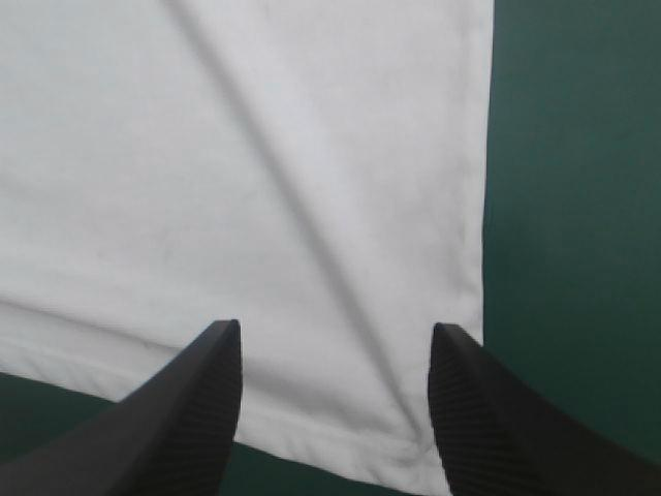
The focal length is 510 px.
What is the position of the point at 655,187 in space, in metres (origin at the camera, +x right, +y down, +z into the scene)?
(0.128, -0.014, 0.202)

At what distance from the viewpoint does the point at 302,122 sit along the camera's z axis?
8.75 inches

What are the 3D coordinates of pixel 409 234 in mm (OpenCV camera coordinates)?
(35, 4, 220)

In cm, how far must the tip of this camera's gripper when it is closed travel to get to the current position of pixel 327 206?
10.9

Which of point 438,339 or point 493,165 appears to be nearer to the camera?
point 438,339

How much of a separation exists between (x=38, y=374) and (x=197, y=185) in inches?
5.16

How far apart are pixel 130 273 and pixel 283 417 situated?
101mm

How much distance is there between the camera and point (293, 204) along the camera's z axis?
227 mm

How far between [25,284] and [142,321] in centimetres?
6.4

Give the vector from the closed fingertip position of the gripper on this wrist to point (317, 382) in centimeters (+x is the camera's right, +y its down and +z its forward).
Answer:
(-0.7, 4.1, 11.3)

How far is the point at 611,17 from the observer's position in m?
0.20

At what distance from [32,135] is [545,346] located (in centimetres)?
25.2

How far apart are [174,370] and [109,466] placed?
29 mm

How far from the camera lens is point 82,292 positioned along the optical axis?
0.829 ft

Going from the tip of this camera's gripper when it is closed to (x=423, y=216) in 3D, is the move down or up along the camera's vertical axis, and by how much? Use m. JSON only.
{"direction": "up", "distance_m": 0.035}

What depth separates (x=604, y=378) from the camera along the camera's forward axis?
0.21 metres

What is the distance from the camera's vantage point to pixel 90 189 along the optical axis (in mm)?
245

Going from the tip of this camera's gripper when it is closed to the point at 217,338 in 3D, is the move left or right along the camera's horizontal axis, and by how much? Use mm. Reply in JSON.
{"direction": "left", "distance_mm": 25}

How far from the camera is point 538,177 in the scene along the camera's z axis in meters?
0.21

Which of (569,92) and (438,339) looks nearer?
(438,339)

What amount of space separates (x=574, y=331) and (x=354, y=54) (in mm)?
148

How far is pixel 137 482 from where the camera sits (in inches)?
2.43

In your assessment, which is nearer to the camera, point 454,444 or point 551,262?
point 454,444

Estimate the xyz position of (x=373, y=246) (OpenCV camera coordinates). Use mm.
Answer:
(19, 10, 222)

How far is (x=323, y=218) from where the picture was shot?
0.736 feet
